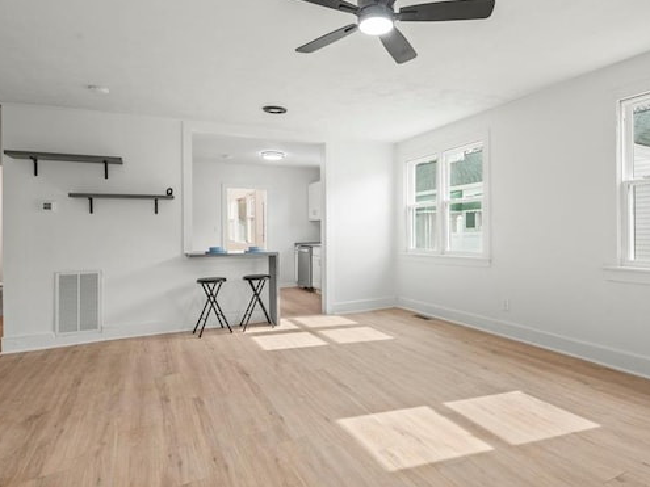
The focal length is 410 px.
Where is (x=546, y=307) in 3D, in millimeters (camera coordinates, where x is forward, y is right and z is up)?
(4080, 2237, -646)

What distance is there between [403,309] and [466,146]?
8.29 feet

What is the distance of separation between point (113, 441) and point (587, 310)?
385cm

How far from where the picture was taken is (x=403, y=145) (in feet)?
20.6

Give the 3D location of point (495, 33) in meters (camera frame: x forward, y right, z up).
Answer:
(2.88, 1.21, 1.49)

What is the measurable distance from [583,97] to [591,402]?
2.63 meters

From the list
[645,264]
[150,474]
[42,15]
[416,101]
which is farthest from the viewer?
[416,101]

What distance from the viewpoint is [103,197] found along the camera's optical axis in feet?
15.4

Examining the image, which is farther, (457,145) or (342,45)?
(457,145)

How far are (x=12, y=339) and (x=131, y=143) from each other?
242 cm

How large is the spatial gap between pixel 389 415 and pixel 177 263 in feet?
11.1

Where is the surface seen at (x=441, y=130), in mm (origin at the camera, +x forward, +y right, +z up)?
(5482, 1574, 1514)

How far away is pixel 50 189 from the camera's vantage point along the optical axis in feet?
15.1

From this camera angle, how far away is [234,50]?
3.20 meters

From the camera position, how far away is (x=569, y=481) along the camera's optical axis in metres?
1.92

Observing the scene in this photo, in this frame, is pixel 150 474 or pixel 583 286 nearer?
pixel 150 474

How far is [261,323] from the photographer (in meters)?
5.44

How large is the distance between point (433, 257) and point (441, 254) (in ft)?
0.49

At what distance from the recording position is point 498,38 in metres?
2.96

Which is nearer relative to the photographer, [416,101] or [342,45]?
[342,45]

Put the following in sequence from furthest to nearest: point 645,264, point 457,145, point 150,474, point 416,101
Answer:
point 457,145
point 416,101
point 645,264
point 150,474

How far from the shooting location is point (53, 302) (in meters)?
4.58

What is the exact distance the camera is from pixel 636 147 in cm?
334
